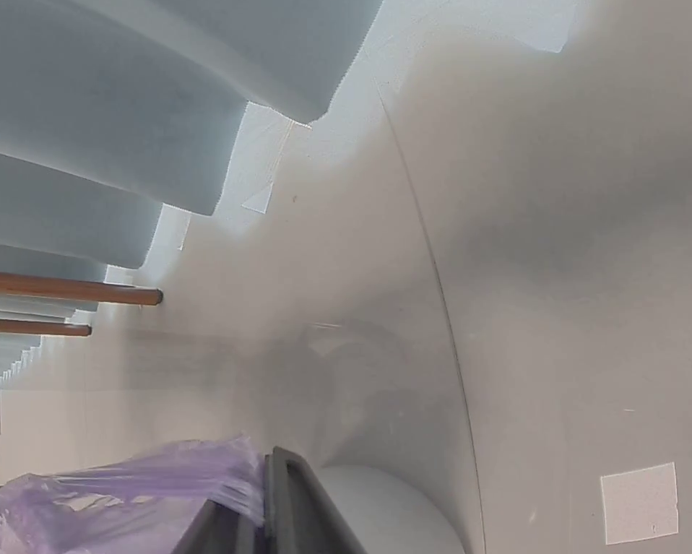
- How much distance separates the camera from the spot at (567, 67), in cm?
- 24.1 cm
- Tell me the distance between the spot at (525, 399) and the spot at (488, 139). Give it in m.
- 0.185 m
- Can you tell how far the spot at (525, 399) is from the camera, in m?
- 0.234 m
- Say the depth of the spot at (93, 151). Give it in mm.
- 286 mm
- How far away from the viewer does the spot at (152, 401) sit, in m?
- 0.489 m
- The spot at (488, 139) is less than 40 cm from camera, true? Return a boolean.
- True
